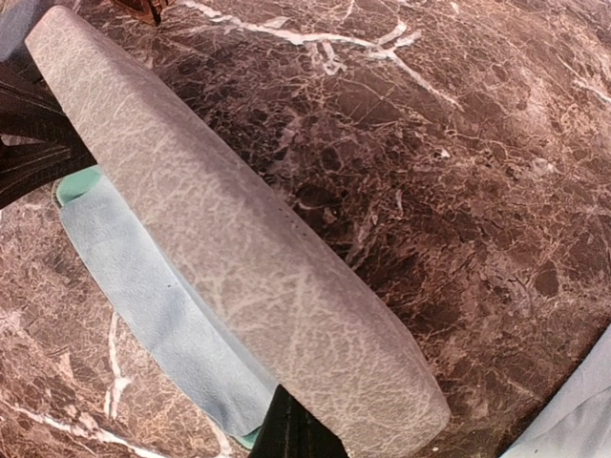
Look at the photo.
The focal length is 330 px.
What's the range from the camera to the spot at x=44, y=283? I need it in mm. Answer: 148
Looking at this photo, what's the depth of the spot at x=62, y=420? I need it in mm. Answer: 139
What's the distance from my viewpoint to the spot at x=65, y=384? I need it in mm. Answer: 141
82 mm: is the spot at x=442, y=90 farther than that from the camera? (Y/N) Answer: Y
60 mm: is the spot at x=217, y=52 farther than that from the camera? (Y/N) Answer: Y
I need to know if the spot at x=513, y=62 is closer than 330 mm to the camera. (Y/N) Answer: Y
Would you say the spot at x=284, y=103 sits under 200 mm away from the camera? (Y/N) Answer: Y
